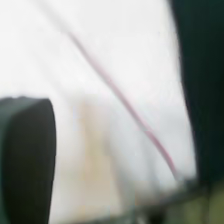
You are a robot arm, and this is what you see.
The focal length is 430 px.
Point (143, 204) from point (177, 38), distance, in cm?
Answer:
~6.9 cm
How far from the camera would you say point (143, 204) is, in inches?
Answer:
I'd say 6.9 in.
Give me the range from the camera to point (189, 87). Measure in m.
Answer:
0.154 m.
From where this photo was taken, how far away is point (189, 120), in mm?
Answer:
Depth: 158 mm.
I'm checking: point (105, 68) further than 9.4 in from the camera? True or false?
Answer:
false
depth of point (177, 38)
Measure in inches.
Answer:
Point (177, 38) sits about 5.9 in away.
